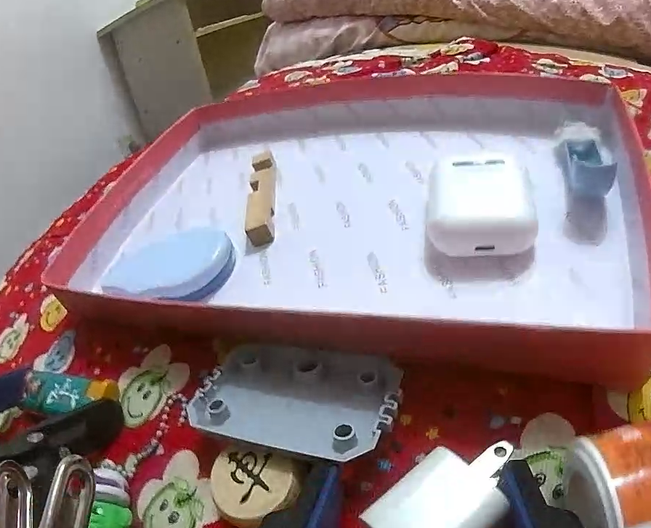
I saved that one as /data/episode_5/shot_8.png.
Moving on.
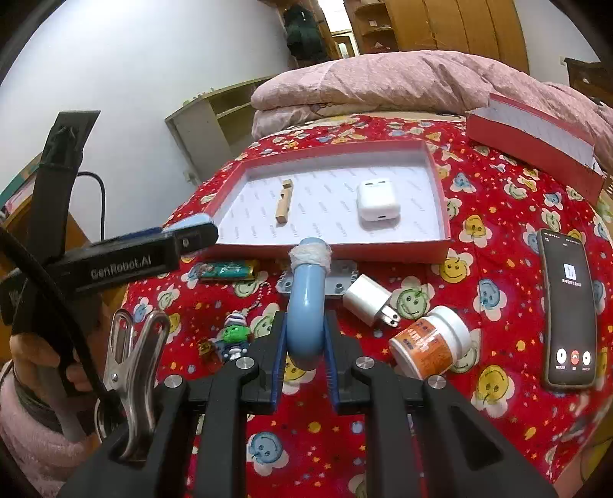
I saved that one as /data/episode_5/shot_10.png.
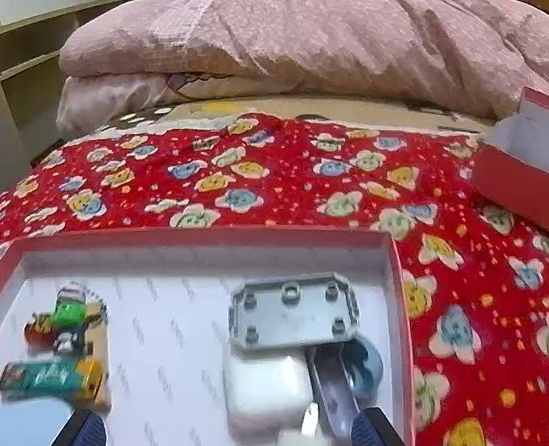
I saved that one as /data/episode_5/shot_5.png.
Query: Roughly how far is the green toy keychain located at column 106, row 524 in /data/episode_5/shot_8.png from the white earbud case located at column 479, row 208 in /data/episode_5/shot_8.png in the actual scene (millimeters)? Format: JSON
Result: {"answer_mm": 176}
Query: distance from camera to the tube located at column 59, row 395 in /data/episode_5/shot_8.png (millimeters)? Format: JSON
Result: {"answer_mm": 180}
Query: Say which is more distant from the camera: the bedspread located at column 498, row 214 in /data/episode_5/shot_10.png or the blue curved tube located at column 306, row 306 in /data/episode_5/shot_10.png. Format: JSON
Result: {"answer": "bedspread"}
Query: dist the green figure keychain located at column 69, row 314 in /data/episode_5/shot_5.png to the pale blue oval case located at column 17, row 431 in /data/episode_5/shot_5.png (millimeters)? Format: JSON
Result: {"answer_mm": 80}
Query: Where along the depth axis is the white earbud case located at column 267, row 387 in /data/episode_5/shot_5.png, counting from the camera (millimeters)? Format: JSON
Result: {"answer_mm": 190}
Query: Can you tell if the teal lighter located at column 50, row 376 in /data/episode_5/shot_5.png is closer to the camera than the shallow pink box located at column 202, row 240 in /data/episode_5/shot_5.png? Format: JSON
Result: {"answer": true}
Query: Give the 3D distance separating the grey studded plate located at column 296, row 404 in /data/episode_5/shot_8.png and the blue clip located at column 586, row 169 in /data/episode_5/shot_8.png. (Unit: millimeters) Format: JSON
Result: {"answer_mm": 140}
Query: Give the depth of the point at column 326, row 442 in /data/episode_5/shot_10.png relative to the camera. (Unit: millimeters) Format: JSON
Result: {"answer_mm": 128}
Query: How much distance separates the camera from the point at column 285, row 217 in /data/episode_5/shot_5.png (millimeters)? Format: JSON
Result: {"answer_mm": 340}
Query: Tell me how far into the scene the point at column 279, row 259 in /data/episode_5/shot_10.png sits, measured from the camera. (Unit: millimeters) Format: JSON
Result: {"answer_mm": 240}
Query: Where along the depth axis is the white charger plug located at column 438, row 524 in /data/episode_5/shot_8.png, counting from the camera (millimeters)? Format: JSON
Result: {"answer_mm": 88}
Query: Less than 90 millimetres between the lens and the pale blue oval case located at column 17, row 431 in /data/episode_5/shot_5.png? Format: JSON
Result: {"answer": false}
